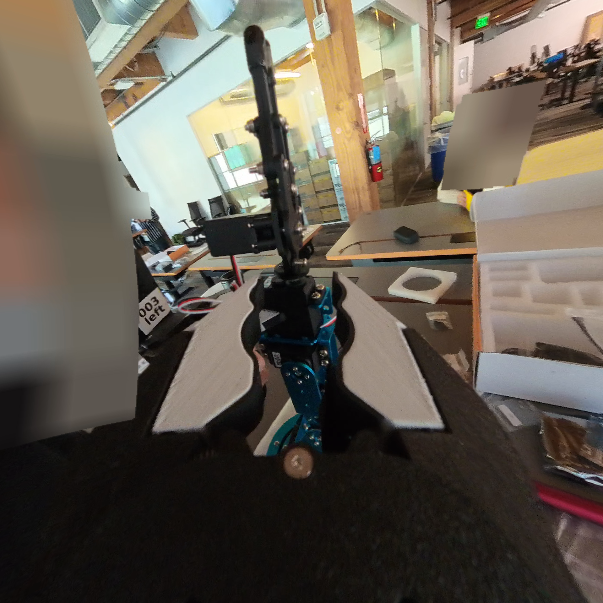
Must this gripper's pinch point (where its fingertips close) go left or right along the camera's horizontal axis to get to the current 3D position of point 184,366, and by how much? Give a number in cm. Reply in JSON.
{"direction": "left", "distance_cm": 3.5}

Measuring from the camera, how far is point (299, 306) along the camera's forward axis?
16.3 cm

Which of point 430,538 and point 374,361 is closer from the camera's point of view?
point 430,538

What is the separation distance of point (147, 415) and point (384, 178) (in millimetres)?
4328

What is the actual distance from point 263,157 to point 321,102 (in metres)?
4.565

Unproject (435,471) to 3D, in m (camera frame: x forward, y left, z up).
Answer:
(0.053, -0.028, -0.036)

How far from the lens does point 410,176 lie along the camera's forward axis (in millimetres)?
4759

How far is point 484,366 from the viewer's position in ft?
1.169

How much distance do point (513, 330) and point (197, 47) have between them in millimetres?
5556

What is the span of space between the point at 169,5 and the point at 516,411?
13.159 feet

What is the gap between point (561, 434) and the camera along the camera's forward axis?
0.305 m

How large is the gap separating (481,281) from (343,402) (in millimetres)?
533

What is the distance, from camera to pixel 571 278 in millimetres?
453

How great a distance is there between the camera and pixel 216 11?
2031 millimetres

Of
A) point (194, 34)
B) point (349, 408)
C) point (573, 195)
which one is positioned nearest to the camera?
point (349, 408)

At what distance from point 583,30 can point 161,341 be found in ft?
27.748

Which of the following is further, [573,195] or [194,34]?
[194,34]

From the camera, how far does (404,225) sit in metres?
1.635

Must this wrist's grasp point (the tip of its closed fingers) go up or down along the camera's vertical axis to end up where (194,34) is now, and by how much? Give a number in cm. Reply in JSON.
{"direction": "up", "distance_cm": 390.2}

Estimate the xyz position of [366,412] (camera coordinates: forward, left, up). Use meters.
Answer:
(0.066, -0.017, -0.029)

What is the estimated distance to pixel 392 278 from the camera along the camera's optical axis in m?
0.716

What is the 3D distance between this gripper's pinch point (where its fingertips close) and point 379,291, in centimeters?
56.9

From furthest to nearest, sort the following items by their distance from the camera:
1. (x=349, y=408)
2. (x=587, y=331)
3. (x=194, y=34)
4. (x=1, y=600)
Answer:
(x=194, y=34)
(x=587, y=331)
(x=1, y=600)
(x=349, y=408)

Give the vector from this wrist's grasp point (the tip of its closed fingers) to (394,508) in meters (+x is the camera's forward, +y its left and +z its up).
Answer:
(-0.107, -0.017, -0.052)

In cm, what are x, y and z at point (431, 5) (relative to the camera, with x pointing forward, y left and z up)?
(481.6, -247.8, 562.9)

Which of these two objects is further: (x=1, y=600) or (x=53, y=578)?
(x=1, y=600)

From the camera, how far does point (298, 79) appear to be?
3634 millimetres
